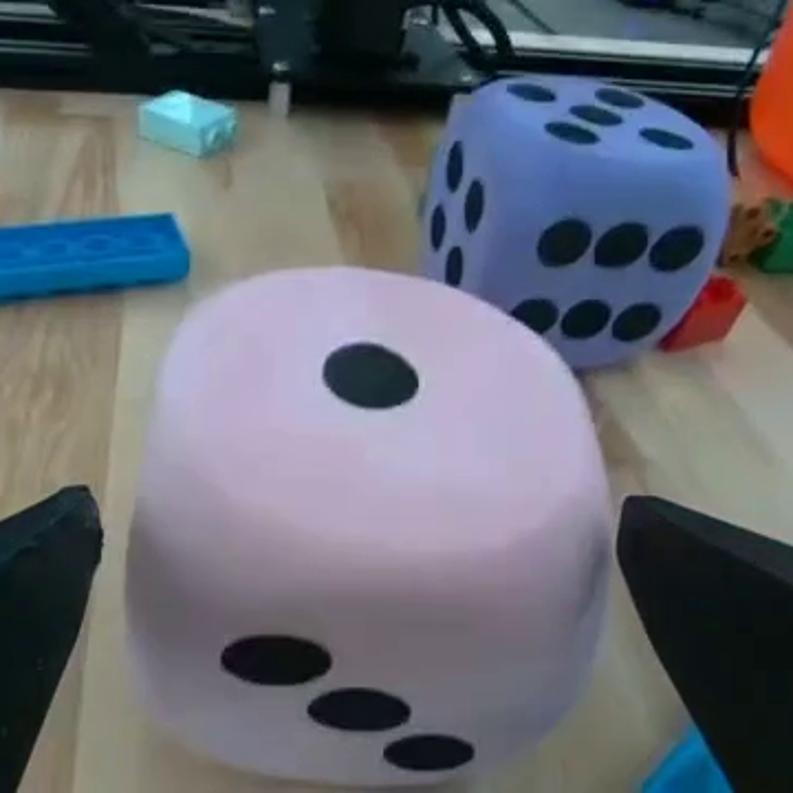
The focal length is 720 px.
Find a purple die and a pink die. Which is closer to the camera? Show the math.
Purple die: at (576, 210), depth ≈ 21.4 cm
Pink die: at (371, 536), depth ≈ 9.9 cm
Compare the depths: 9.9 < 21.4
Answer: pink die
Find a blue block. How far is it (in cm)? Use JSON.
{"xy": [9, 263], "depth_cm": 25.6}
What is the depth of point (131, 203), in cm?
32.0
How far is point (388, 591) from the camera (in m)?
0.098
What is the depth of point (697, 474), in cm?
22.9
